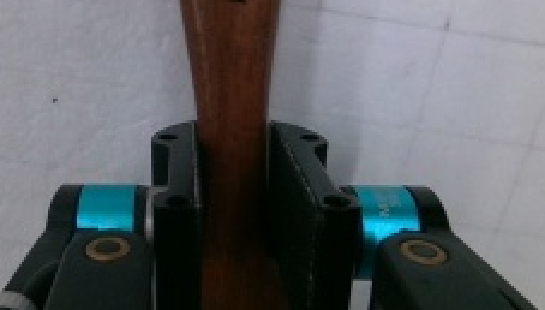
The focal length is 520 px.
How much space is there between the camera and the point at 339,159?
0.109 metres

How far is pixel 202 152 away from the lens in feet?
0.269

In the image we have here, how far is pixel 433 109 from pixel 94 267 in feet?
0.244

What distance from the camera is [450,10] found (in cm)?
10.1

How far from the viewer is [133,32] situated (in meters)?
0.094

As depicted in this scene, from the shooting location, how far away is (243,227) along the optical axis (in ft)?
0.278

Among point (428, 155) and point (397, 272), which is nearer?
point (397, 272)

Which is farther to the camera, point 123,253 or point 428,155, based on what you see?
point 428,155

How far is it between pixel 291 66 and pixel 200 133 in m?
0.028

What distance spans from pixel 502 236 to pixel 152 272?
3.39 inches

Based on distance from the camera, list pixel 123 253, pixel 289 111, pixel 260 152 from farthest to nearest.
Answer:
pixel 289 111, pixel 260 152, pixel 123 253

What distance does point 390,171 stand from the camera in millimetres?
111

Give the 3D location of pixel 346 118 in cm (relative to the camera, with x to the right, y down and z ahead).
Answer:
(1.4, -0.7, 10.6)

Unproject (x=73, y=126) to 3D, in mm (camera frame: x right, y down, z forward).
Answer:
(-40, -6, 99)

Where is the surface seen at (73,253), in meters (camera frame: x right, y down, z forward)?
(-0.024, 0.012, 0.061)

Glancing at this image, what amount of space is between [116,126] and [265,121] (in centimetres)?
3.5

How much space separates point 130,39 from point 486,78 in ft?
0.223

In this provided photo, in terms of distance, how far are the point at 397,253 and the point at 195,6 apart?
4.3 cm

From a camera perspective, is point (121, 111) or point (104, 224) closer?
point (104, 224)

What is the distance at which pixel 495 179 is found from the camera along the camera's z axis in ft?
0.378

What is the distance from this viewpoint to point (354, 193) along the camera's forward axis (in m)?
0.078

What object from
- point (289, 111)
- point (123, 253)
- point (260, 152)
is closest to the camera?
point (123, 253)

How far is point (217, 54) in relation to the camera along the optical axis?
75mm
